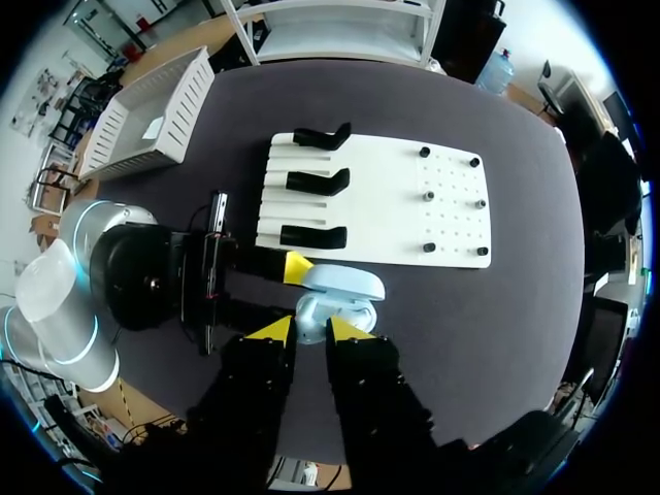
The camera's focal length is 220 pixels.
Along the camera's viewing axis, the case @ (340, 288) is 117 mm out.
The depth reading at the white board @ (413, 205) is 235 mm.
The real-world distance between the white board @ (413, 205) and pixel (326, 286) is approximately 171 mm.
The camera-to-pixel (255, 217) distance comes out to 263 mm.
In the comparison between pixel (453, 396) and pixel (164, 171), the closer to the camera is pixel (453, 396).
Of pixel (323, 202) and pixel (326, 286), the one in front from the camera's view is pixel (326, 286).
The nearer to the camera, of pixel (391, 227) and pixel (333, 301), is pixel (333, 301).
